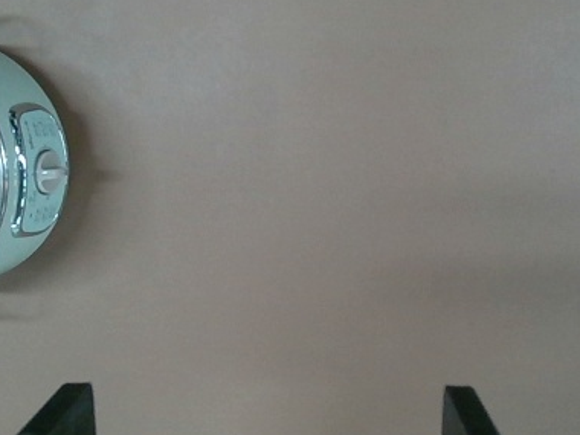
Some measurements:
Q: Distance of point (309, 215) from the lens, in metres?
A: 0.615
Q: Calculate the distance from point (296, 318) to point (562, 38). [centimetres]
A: 39.1
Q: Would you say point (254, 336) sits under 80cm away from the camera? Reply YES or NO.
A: YES
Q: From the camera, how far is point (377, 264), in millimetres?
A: 618
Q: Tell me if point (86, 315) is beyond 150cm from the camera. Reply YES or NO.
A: NO
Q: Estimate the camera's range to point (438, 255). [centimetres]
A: 61.2
